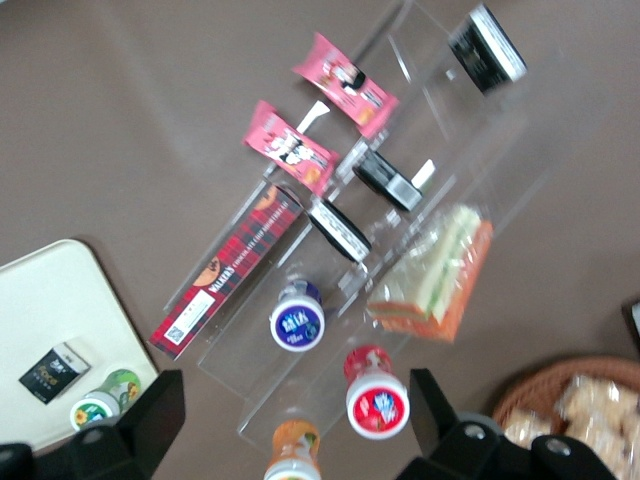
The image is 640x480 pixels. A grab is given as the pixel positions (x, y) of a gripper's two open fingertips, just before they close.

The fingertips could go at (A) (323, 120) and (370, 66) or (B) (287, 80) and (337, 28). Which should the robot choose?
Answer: A

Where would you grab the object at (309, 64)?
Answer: [[325, 112], [361, 67]]

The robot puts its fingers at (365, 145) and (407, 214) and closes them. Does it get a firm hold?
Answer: Yes

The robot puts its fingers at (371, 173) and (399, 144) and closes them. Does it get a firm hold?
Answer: No

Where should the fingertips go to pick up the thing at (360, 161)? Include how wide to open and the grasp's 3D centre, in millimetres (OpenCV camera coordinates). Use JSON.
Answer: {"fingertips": [[368, 200], [400, 163]], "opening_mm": 52, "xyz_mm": [65, -64, 420]}

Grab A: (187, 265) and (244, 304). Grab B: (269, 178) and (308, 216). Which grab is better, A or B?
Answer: A

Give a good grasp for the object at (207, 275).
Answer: [[208, 252], [249, 285]]

